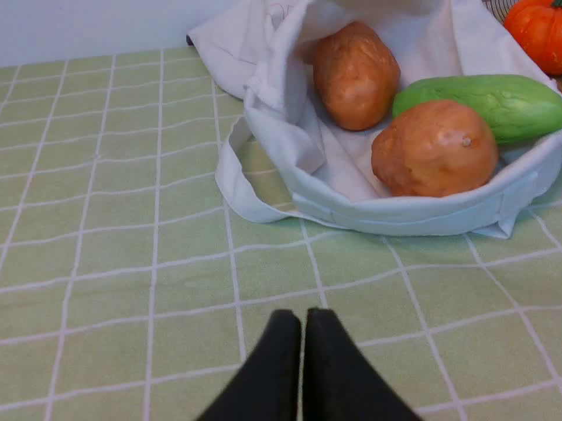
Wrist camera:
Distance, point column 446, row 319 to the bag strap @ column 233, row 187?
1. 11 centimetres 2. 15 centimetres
2.
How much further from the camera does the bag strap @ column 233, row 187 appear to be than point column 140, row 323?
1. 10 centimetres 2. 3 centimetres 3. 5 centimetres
3.
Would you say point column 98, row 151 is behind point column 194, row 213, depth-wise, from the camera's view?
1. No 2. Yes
2.
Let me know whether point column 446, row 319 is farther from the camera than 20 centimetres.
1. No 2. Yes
2.
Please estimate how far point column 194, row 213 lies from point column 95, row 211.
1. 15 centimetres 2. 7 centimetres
2.
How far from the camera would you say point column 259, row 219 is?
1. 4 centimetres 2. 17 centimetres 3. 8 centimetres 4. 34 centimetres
4.
